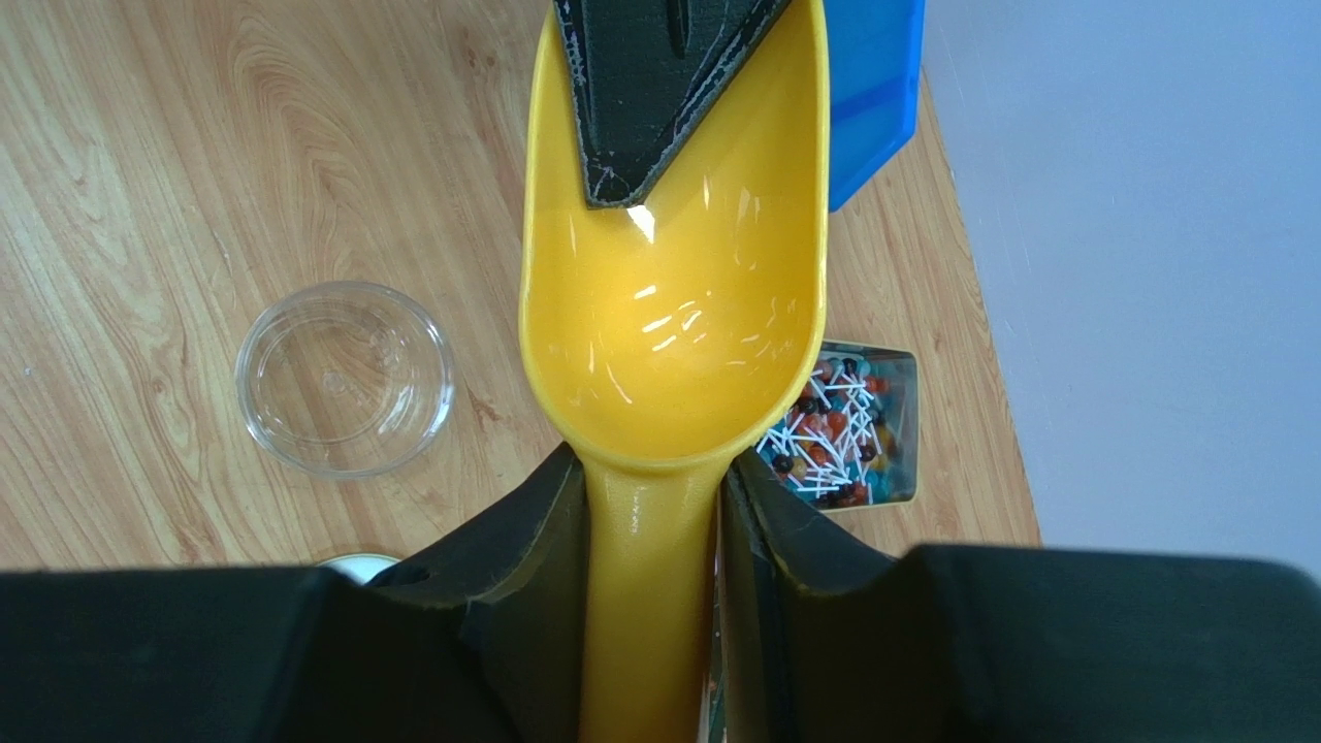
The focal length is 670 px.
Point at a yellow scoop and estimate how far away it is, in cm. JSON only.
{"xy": [672, 302], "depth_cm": 14.1}
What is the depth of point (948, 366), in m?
0.607
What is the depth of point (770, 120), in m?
0.136
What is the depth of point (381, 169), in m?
0.337
